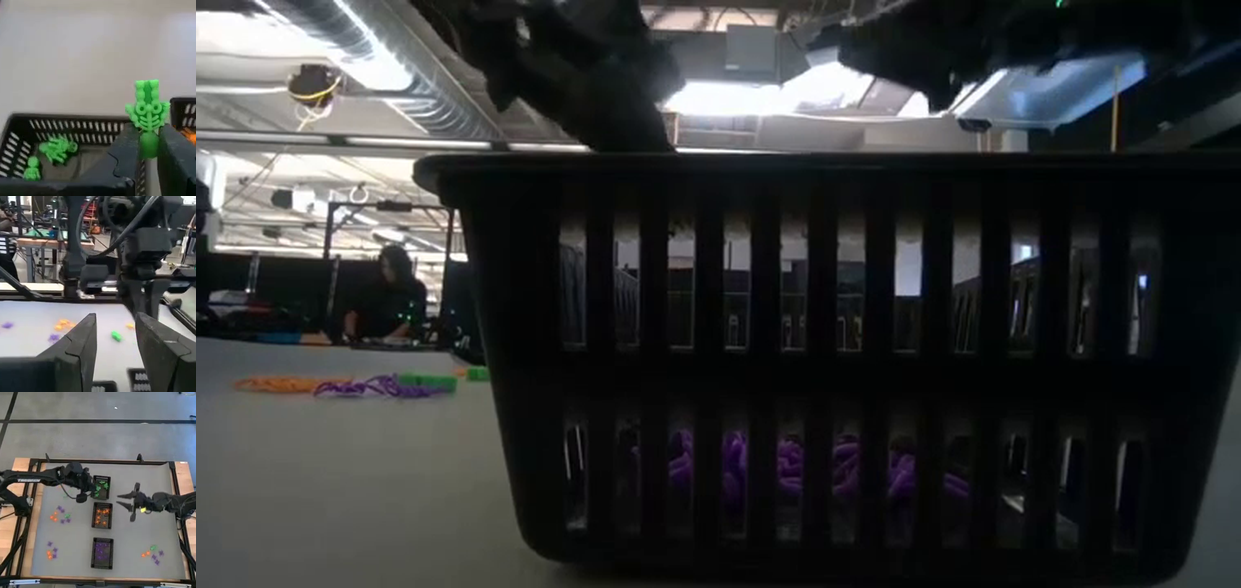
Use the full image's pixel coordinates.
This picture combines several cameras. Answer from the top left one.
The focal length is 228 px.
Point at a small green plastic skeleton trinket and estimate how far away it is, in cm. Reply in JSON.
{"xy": [148, 114], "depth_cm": 9.9}
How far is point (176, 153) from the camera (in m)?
0.074
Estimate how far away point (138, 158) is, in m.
0.075
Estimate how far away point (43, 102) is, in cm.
33.7
